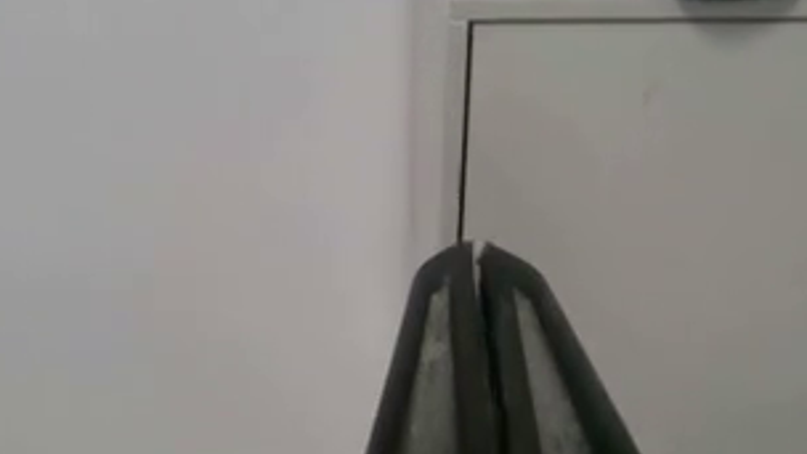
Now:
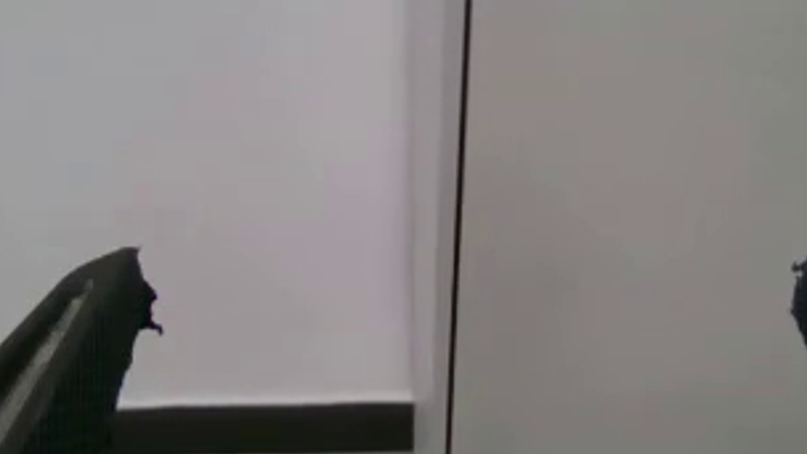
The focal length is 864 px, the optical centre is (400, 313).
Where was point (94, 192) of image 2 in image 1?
[133, 334]
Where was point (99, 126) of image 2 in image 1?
[139, 284]
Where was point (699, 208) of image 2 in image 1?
[644, 430]
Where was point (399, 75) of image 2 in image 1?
[400, 246]
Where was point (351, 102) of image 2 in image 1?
[359, 265]
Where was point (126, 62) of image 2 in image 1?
[164, 235]
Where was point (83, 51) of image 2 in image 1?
[127, 227]
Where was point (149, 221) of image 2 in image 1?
[181, 357]
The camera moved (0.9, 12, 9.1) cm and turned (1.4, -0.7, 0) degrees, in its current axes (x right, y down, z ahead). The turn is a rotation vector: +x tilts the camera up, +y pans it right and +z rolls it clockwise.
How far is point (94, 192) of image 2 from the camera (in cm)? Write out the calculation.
In image 1: (133, 334)
Lens distortion: small
Without the rotation = (133, 334) rotated by (-1.4, 0.7, 0) degrees = (144, 355)
Shift in y = 355 - 192 = 163 px
Pixels from centre = 355 - 313 = 42 px
Depth = (focal length * move down - pixels from centre * move ahead) / shift = (864 * 12 - 42 * 9.1) / 163 = (10368 - 382.2) / 163 = 9985.8 / 163 = 61.3 cm
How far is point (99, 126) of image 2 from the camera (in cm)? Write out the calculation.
In image 1: (139, 284)
Lens distortion: small
Without the rotation = (139, 284) rotated by (-1.4, 0.7, 0) degrees = (151, 305)
Shift in y = 305 - 126 = 179 px
Pixels from centre = 305 - 313 = -8 px
Depth = (focal length * move down - pixels from centre * move ahead) / shift = (864 * 12 - (-8) * 9.1) / 179 = (10368 - (-72.8)) / 179 = 10440.8 / 179 = 58.3 cm
